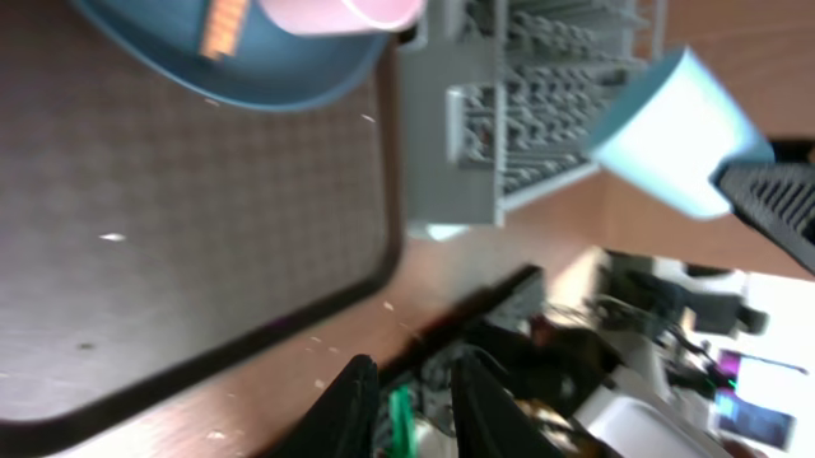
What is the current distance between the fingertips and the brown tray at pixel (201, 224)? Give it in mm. 201 millimeters
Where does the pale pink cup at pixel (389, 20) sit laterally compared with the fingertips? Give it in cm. left 1.1 centimeters
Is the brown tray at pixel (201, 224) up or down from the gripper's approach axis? down
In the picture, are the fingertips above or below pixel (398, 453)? above
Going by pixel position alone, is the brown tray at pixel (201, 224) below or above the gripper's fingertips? above
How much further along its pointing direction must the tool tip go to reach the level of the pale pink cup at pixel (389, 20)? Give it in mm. 177 millimeters
